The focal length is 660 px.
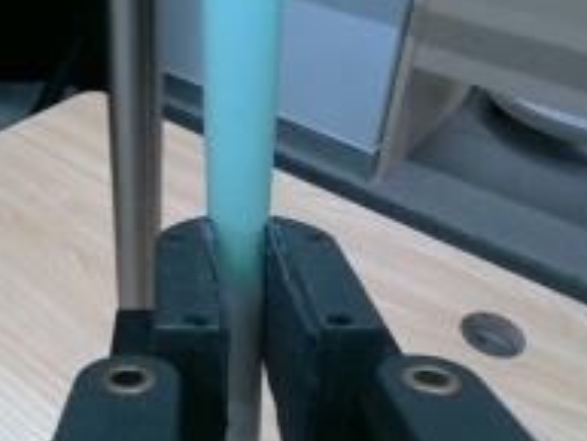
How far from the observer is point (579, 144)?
203.2 cm

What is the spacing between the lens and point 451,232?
1714 millimetres

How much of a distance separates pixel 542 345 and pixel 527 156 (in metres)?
1.598

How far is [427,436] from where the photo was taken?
0.064 m

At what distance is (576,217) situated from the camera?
1831 mm

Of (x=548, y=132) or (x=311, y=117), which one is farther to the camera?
(x=548, y=132)

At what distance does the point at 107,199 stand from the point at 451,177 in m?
1.415

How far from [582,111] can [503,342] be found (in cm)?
113.9

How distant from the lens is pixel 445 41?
5.317 feet

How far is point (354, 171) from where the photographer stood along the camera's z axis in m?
1.874

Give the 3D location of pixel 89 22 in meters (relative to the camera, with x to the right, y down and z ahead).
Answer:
(-0.564, -0.549, 1.771)

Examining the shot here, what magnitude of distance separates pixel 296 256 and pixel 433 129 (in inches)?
81.60

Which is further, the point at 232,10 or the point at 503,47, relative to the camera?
the point at 503,47

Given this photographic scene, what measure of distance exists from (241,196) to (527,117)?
2.107m

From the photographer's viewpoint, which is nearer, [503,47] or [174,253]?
[174,253]

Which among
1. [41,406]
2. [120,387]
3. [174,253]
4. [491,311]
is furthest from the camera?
[491,311]

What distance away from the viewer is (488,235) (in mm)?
1723

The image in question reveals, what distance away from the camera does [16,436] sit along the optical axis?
421mm

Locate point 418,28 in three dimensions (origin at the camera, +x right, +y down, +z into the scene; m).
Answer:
(0.284, -0.451, 1.632)

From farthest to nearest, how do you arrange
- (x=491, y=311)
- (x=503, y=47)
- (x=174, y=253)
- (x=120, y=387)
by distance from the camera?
1. (x=503, y=47)
2. (x=491, y=311)
3. (x=174, y=253)
4. (x=120, y=387)

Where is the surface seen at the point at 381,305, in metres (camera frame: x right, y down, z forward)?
(0.071, 0.071, 0.572)

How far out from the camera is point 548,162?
2042 millimetres

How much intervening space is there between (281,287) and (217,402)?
20 mm
